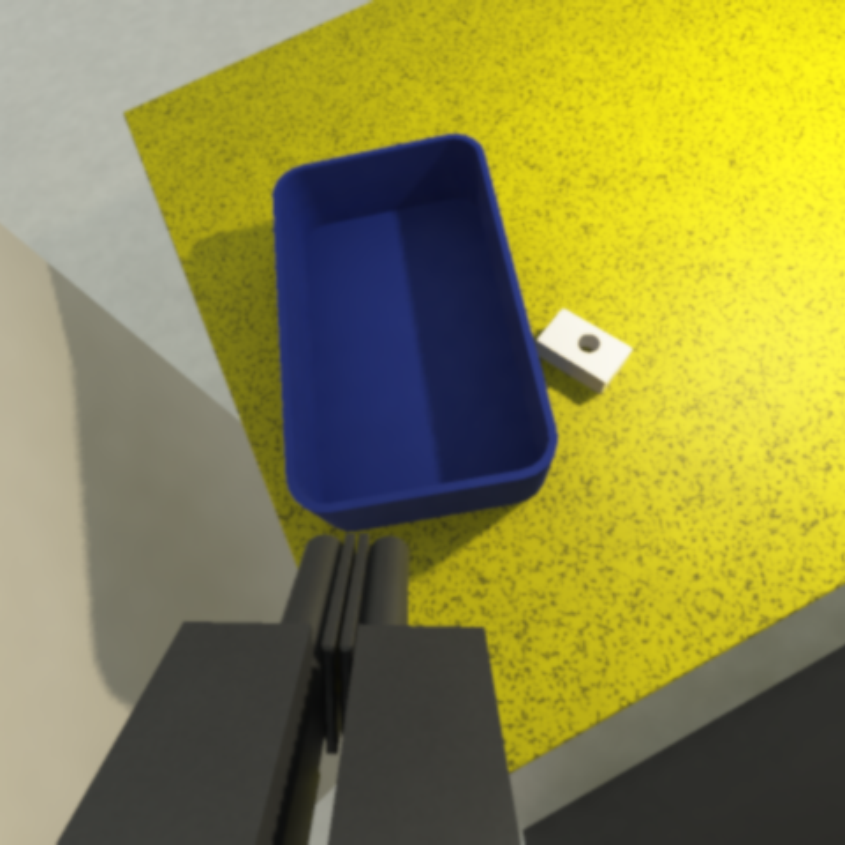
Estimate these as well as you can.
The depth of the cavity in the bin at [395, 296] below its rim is 7.0 cm.
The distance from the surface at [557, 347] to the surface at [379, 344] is 15.6 cm.
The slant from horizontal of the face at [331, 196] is 90°.
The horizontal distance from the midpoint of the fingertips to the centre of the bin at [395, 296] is 23.2 cm.
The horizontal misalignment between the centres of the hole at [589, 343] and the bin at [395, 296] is 15.4 cm.
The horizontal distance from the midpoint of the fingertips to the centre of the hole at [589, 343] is 24.0 cm.
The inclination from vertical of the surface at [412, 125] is 90°.
